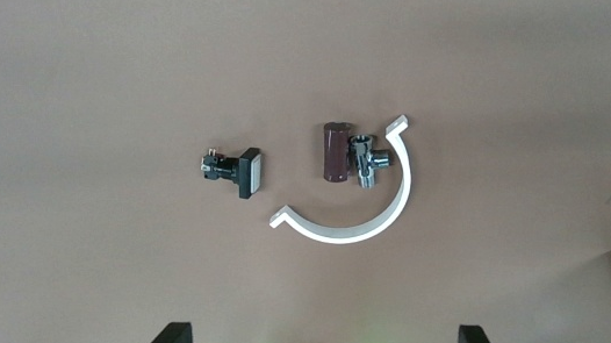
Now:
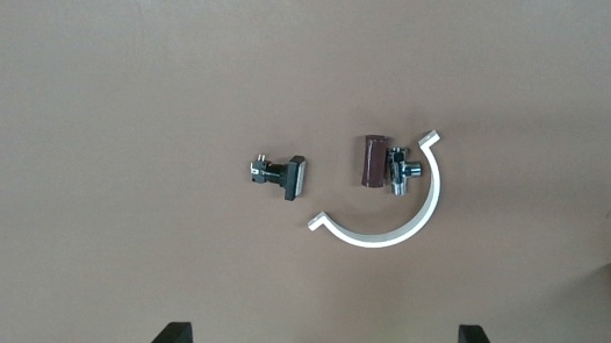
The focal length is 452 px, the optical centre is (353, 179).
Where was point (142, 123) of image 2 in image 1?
[80, 119]
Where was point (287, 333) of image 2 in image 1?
[262, 324]
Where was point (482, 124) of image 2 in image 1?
[460, 106]
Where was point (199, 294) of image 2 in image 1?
[167, 289]
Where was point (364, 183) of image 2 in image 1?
[326, 176]
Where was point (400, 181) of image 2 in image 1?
[366, 174]
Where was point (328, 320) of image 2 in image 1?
[302, 311]
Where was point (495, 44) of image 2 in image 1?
[472, 11]
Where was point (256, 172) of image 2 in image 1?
[207, 169]
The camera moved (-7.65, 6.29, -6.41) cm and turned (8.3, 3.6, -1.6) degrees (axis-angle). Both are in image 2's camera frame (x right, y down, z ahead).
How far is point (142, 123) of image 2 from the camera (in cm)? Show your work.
Match in image 1: (80, 119)
Lens distortion: small
With the camera's turn undone = (80, 119) rotated by (-8.3, -3.6, 1.6) degrees = (44, 176)
Shift in x = 44 − 142 = -98 px
Pixels from centre = 44 − 353 = -309 px
Depth = (focal length × move right − pixels from centre × move ahead) / shift = (452 × (-7.65) − (-309) × (-6.41)) / (-98) = (-3457.8 − 1980.69) / (-98) = -5438.49 / (-98) = 55.5 cm
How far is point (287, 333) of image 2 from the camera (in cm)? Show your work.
Match in image 1: (262, 324)
Lens distortion: small
With the camera's turn undone = (262, 324) rotated by (-8.3, -3.6, 1.6) degrees = (220, 400)
Shift in x = 220 − 287 = -67 px
Pixels from centre = 220 − 353 = -133 px
Depth = (focal length × move right − pixels from centre × move ahead) / shift = (452 × (-7.65) − (-133) × (-6.41)) / (-67) = (-3457.8 − 852.53) / (-67) = -4310.33 / (-67) = 64.3 cm
